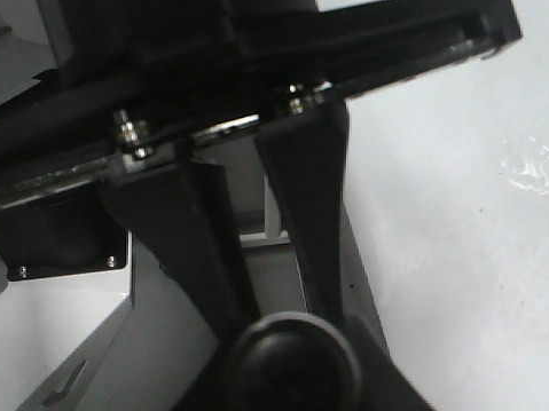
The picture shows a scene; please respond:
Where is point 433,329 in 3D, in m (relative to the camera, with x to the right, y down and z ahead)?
(0.089, 0.069, 0.312)

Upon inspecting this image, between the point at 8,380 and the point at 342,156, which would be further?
the point at 8,380

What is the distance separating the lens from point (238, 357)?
0.279 feet

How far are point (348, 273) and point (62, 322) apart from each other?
278 millimetres

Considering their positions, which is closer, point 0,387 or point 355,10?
point 355,10

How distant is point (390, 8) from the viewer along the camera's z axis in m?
0.13

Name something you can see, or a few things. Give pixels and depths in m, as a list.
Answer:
- round black cap (293, 377): 0.081 m

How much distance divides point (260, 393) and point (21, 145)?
0.259ft

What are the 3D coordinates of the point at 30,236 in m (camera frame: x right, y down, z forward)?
(-0.208, 0.026, 0.493)

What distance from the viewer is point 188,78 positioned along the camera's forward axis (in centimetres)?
11.7

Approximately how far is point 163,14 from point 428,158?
0.28 meters

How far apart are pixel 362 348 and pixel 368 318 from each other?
257mm

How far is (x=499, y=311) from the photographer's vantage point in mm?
291

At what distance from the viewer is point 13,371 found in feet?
1.57

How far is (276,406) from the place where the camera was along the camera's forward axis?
79mm

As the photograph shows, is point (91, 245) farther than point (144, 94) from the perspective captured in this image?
Yes

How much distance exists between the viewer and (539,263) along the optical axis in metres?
0.29

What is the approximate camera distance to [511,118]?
33.5 centimetres
